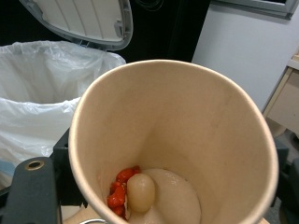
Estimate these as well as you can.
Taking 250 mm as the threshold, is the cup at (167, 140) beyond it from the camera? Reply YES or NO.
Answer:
NO.
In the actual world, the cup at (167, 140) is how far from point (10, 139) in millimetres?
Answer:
Just about 163 mm.
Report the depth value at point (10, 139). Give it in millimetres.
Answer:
198 mm from the camera.
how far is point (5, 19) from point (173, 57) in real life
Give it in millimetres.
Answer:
Looks like 1081 mm.
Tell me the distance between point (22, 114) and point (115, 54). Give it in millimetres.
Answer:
About 207 mm apart.
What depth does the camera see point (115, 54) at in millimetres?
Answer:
Close to 359 mm.
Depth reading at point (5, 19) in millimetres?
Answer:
About 1035 mm from the camera.
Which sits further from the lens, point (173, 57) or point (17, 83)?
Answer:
Point (173, 57).
